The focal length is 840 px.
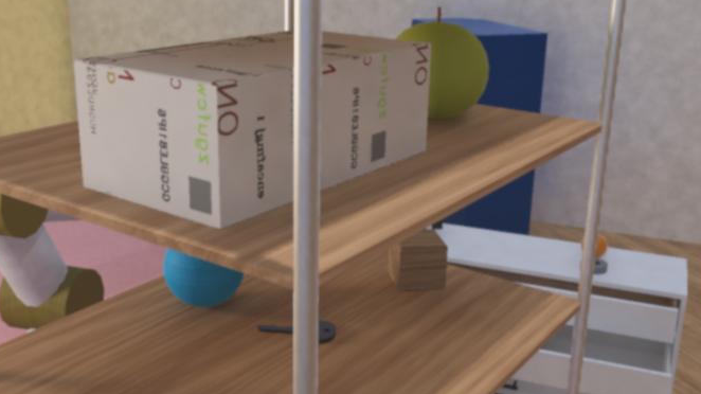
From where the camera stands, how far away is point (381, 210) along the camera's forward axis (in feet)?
1.285

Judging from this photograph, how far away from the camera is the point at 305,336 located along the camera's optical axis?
1.033 ft

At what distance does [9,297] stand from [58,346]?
17.74 inches

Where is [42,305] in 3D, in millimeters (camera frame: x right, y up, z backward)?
(-342, -121, -927)

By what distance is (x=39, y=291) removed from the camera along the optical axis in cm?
91.4

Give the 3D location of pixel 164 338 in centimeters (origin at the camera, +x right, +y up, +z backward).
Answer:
(-12.2, -9.3, -54.7)

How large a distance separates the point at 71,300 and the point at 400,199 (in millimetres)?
632

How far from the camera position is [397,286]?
62.7 cm

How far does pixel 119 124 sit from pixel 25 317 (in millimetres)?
634

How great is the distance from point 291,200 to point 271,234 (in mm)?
42

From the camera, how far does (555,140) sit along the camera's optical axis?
1.729 ft

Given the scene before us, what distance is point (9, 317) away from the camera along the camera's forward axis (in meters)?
0.946

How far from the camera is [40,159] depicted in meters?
0.460

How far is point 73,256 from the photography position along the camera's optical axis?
54.19 inches

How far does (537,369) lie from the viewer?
2.005 meters

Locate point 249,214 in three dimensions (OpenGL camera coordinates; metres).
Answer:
(-0.045, -0.008, -0.374)
